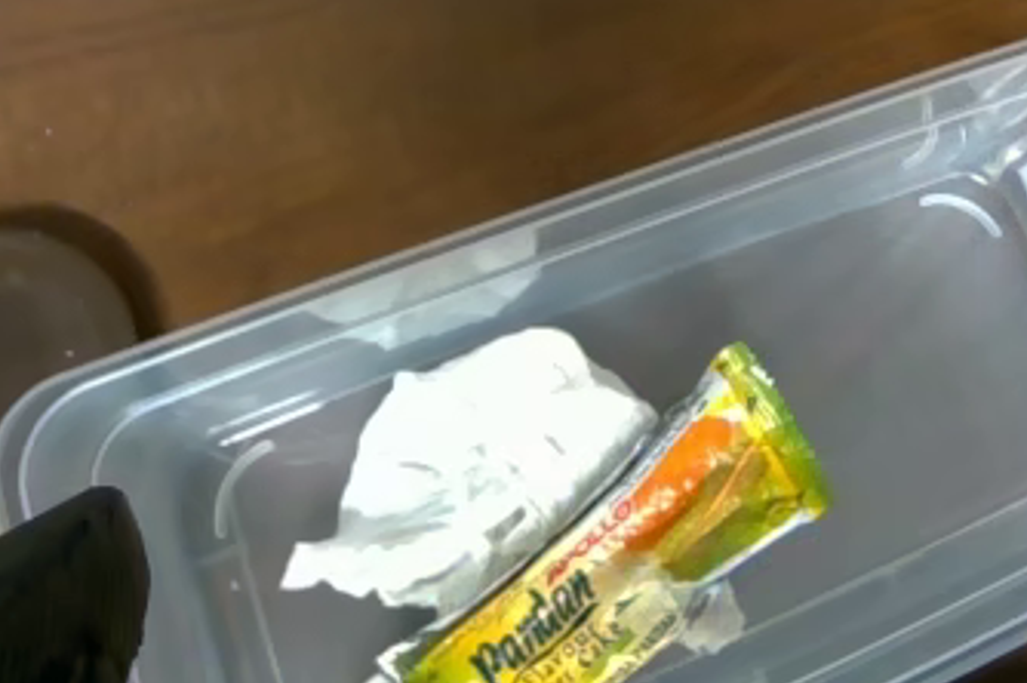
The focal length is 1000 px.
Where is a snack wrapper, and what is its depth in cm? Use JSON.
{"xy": [724, 487], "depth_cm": 28.1}
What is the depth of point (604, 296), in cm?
33.4
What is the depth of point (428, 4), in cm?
36.5
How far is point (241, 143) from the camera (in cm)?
34.3
